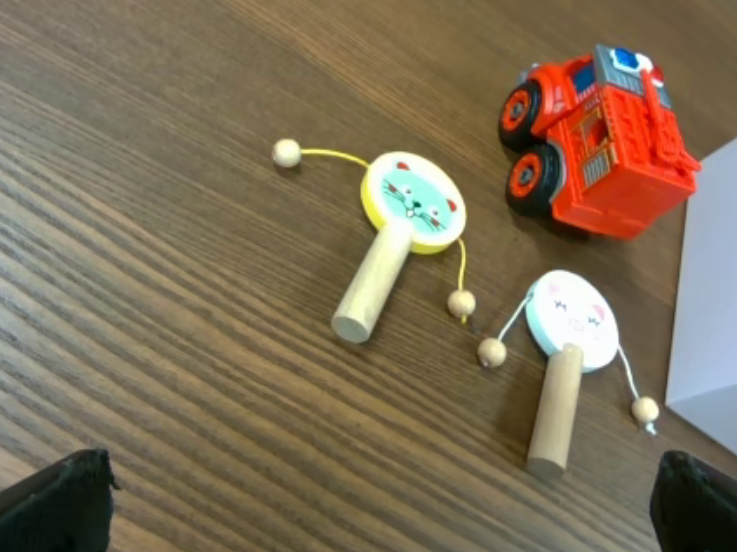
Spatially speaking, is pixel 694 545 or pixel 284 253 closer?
pixel 694 545

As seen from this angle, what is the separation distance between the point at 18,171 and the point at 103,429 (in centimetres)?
9.3

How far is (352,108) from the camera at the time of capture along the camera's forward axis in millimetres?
271

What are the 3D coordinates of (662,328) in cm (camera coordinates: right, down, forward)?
(15.8, 2.8, 29.8)

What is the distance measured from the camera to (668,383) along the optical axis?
279 millimetres

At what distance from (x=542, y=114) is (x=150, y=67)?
181 mm

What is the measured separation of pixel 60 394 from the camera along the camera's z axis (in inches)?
6.72

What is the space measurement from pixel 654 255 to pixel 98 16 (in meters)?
0.306

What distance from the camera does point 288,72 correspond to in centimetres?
26.4

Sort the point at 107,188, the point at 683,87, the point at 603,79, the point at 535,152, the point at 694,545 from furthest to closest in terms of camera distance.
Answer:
the point at 683,87 → the point at 535,152 → the point at 603,79 → the point at 107,188 → the point at 694,545

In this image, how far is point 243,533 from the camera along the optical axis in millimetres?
175

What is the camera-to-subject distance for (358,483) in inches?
7.72

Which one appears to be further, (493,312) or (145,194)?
(493,312)

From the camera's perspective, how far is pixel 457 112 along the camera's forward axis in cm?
30.2

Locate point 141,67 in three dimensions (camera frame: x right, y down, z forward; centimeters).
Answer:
(-9.2, -8.5, 23.2)

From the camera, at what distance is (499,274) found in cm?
26.5

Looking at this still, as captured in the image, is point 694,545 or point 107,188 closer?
point 694,545

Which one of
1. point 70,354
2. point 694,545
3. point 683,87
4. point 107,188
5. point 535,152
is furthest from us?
point 683,87

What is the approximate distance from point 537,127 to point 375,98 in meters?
0.082

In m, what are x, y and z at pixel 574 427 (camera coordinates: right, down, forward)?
(0.091, 0.067, 0.246)

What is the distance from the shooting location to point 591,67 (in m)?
0.264

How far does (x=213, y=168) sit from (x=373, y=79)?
105mm

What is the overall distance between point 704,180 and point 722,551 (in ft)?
1.118
